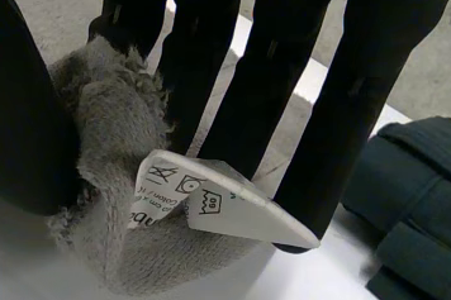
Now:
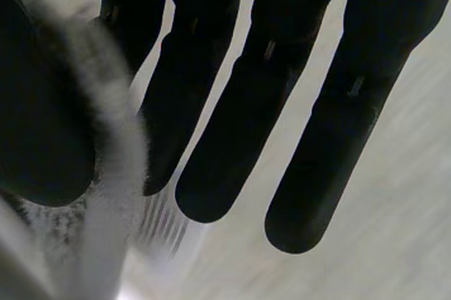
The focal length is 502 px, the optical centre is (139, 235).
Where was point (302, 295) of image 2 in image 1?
out of view
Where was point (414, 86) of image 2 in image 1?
out of view
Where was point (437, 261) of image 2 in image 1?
out of view
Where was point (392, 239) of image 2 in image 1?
out of view
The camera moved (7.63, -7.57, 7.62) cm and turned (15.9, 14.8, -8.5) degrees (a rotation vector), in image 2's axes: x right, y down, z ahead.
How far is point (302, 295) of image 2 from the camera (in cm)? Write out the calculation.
Match in image 1: out of view, so can't triangulate
Depth by eye ≈ 52.8 cm
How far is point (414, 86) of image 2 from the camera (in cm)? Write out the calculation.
Match in image 1: out of view, so can't triangulate
Depth by eye ≈ 47.6 cm
